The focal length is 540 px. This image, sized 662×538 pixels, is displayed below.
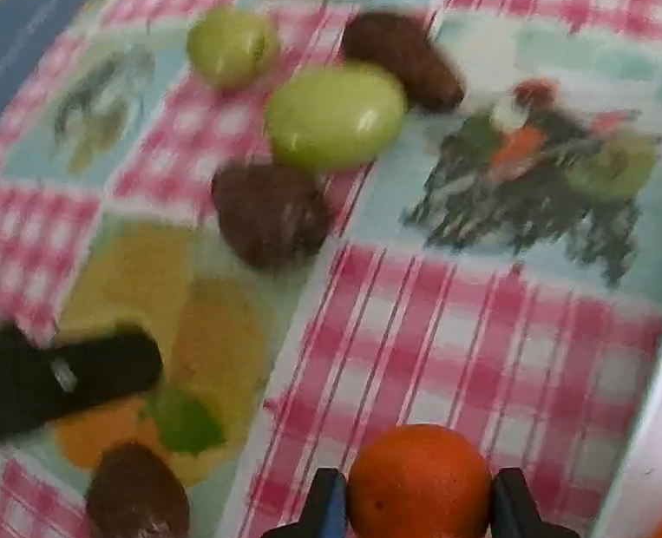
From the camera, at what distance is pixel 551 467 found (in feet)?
0.443

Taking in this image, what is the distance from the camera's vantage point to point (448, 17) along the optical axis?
221 millimetres

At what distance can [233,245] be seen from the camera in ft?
0.574

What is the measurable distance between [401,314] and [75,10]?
381mm

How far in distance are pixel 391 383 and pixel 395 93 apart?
9.8cm

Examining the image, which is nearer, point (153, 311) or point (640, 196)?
point (640, 196)

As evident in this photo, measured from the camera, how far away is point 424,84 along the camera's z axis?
19.0 cm

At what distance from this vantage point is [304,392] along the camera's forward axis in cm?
16.8

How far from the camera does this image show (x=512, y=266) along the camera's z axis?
0.541 ft

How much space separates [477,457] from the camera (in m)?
0.107

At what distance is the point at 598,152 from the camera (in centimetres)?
17.4

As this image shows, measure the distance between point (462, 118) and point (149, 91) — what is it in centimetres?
16.8

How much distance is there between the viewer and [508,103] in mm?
194

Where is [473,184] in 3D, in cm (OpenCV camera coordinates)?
(5.0, -3.1, 18.3)

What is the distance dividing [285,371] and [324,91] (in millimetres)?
96

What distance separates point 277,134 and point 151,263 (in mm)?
76

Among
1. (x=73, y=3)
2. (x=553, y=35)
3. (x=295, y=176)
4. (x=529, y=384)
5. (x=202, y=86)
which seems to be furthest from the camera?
(x=73, y=3)

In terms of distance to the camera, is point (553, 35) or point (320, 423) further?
point (553, 35)

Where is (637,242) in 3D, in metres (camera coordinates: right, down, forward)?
(0.100, -0.012, 0.156)

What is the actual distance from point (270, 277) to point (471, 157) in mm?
85

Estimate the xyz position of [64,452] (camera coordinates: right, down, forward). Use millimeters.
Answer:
(-111, 69, 188)

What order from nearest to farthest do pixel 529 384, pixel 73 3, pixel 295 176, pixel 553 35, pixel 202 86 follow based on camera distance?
1. pixel 529 384
2. pixel 295 176
3. pixel 553 35
4. pixel 202 86
5. pixel 73 3

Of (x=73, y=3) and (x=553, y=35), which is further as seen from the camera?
(x=73, y=3)
